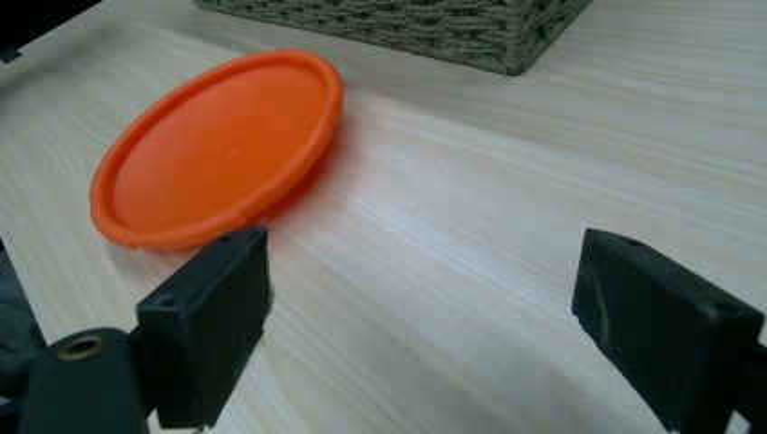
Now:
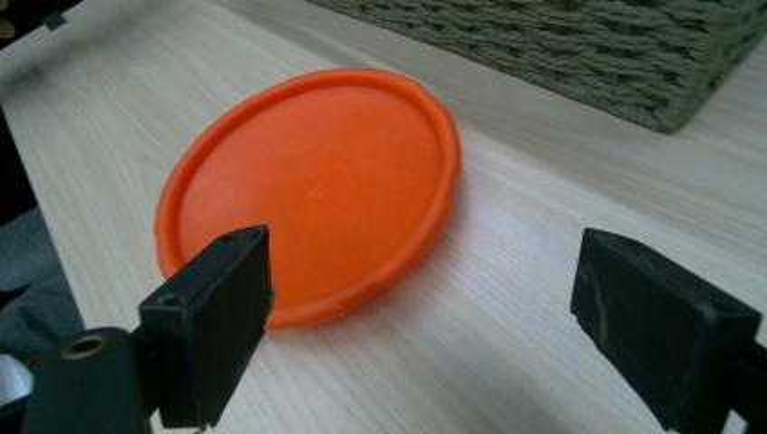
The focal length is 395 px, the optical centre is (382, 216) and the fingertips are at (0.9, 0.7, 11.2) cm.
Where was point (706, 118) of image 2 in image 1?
[544, 62]
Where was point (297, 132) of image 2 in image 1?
[219, 110]
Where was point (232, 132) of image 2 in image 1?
[163, 118]
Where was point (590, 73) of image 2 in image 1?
[451, 34]
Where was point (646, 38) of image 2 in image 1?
out of view
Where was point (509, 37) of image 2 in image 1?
[390, 15]
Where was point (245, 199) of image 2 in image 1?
[174, 167]
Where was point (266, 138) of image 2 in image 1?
[193, 118]
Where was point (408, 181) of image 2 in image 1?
[307, 130]
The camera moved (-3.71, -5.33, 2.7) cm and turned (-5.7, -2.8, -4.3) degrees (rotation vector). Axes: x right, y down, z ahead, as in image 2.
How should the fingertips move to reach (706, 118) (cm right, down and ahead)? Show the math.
Match in image 1: (544, 62)
Lens distortion: small
With the camera's turn undone = (544, 62) rotated by (5.7, 2.8, 4.3) degrees = (588, 25)
Shift in x = 588 - 706 = -118 px
Pixels from centre = 588 - 382 = 206 px
Depth = (focal length × move right - pixels from centre × move ahead) / shift = (395 × (-3.71) - 206 × 2.7) / (-118) = (-1465.45 - 556.2) / (-118) = -2021.65 / (-118) = 17.1 cm
Right of the camera ≈ 14.2 cm
Down from the camera ≈ -4.3 cm
Offset = (right, down, depth) - fingertips = (14.2, -4.3, 17.1) - (0.9, 0.7, 11.2) = (13.3, -5.0, 5.9) cm
Is that point where the fingertips would close? no
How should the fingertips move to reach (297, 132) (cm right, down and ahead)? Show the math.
Match in image 1: (219, 110)
Lens distortion: small
With the camera's turn undone = (219, 110) rotated by (5.7, 2.8, 4.3) degrees = (246, 57)
Shift in y = 57 - 132 = -75 px
Pixels from centre = 57 - 216 = -159 px
Depth = (focal length × move down - pixels from centre × move ahead) / shift = (395 × (-5.33) - (-159) × 2.7) / (-75) = (-2105.35 - (-429.3)) / (-75) = -1676.05 / (-75) = 22.3 cm
Right of the camera = (x - centre x) × depth / focal length = (297 - 382) × 22.3 / 395 = -4.8 cm
Down from the camera = (y - centre y) × depth / focal length = (132 - 216) × 22.3 / 395 = -4.7 cm
Offset = (right, down, depth) - fingertips = (-4.8, -4.7, 22.3) - (0.9, 0.7, 11.2) = (-5.7, -5.4, 11.1) cm
Is that point where the fingertips would close? no
